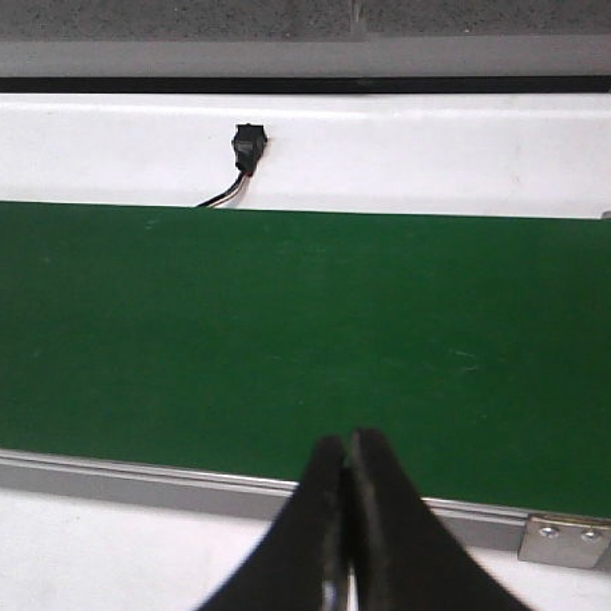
Compared with the fingertips, the small black connector at column 250, row 139 sits off to the side by 7.3 centimeters left.
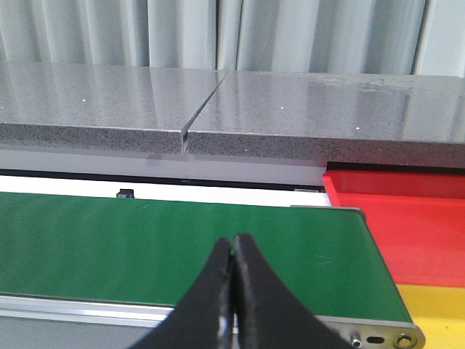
Compared with the fingertips, the yellow tray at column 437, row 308 sits off to the side by 18.8 centimeters right.
